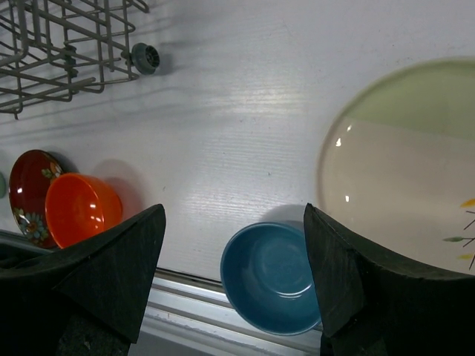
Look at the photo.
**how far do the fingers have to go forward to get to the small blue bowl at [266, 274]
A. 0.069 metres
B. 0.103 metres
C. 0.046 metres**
C

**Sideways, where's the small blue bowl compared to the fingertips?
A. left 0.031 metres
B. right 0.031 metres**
B

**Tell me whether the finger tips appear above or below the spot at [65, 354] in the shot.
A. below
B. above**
B

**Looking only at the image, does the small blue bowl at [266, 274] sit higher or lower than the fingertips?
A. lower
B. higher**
A

